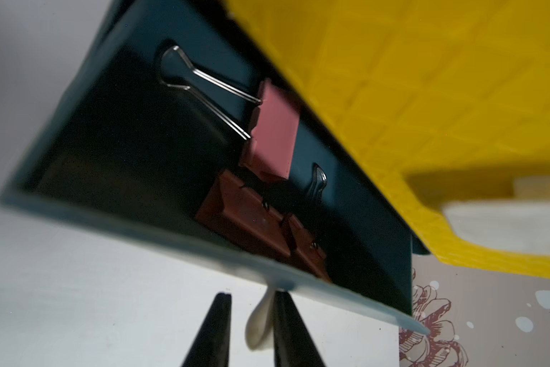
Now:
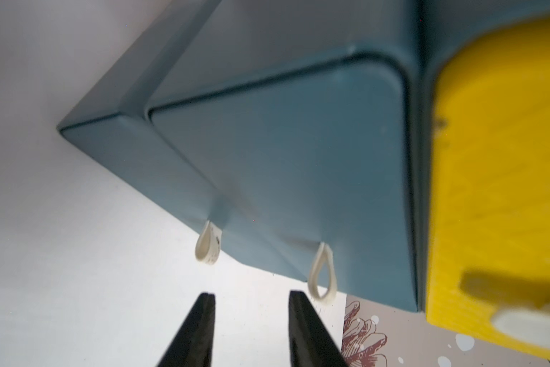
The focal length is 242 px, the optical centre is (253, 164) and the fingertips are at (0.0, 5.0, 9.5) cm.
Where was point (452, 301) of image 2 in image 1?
[432, 225]
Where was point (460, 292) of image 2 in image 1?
[427, 210]
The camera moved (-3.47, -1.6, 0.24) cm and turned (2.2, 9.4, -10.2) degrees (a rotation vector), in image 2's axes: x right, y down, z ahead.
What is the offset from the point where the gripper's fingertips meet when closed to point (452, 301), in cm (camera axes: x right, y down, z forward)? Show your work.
Same point in image 1: (432, 225)
Lens distortion: small
With the camera's turn undone = (432, 225) rotated by (-2.2, -9.4, 10.2) degrees = (366, 254)
Parallax in x = 366 - 452 = -86 px
Pixels from centre = 366 - 253 = 113 px
Depth = (focal length * move right - pixels from centre * move ahead) / parallax = (242 * (-3.47) - 113 * 0.24) / (-86) = (-839.74 - 27.12) / (-86) = -866.86 / (-86) = 10.1 cm
Right of the camera ~ 8.3 cm
Down from the camera ~ 5.4 cm
Offset = (right, down, depth) - fingertips = (8.3, 5.4, 10.1) - (0.0, 5.0, 9.5) = (8.3, 0.4, 0.6) cm
Is that point where the fingertips would close? no
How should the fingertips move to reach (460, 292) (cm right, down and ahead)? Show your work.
Same point in image 1: (427, 210)
Lens distortion: small
With the camera's turn undone = (427, 210) rotated by (-2.2, -9.4, 10.2) degrees = (364, 239)
Parallax in x = 364 - 460 = -96 px
Pixels from centre = 364 - 253 = 111 px
Depth = (focal length * move right - pixels from centre * move ahead) / parallax = (242 * (-3.47) - 111 * 0.24) / (-96) = (-839.74 - 26.64) / (-96) = -866.38 / (-96) = 9.0 cm
Right of the camera ~ 7.7 cm
Down from the camera ~ 4.5 cm
Offset = (right, down, depth) - fingertips = (7.7, 4.5, 9.0) - (0.0, 5.0, 9.5) = (7.7, -0.5, -0.5) cm
Is that point where the fingertips would close? no
